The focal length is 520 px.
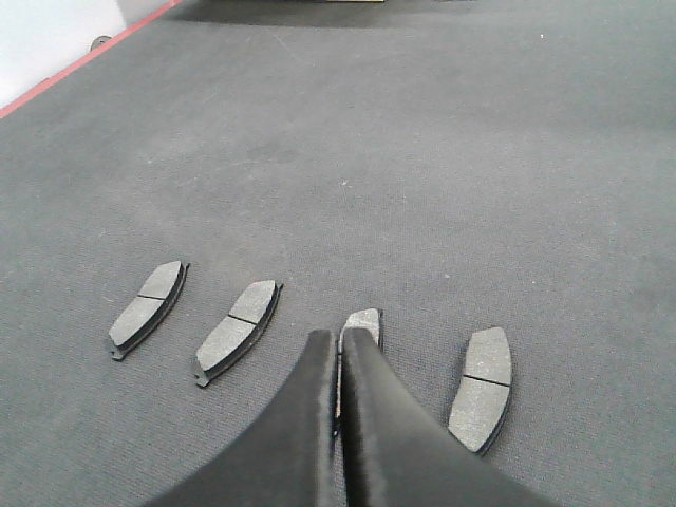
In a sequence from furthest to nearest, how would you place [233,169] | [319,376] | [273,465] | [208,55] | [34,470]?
[208,55]
[233,169]
[34,470]
[319,376]
[273,465]

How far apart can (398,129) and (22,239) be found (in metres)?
0.46

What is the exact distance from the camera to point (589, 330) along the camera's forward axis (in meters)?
0.41

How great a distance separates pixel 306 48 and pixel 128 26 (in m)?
0.49

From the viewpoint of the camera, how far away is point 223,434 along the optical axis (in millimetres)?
390

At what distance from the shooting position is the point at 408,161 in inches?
23.81

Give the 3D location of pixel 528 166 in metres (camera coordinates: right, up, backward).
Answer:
(0.198, 0.074, -0.563)

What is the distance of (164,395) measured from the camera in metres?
0.42

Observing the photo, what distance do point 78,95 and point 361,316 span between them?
714 millimetres

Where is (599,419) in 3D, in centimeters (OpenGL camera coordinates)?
(17.0, -12.2, -35.4)

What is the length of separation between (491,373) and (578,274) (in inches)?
5.23

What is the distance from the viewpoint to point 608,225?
482mm

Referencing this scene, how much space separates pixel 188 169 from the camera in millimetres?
666

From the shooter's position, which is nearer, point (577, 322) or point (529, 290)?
point (577, 322)

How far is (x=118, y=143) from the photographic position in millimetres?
745

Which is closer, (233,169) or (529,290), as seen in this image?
(529,290)

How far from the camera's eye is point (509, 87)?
692 millimetres

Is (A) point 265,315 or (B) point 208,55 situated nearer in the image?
(A) point 265,315

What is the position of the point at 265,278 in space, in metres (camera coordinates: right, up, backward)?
(-0.073, -0.040, -0.500)

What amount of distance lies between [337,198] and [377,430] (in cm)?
50.0

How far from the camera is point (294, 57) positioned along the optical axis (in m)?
0.87

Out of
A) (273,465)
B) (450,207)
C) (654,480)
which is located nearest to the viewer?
(273,465)

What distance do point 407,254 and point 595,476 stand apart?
0.761 feet
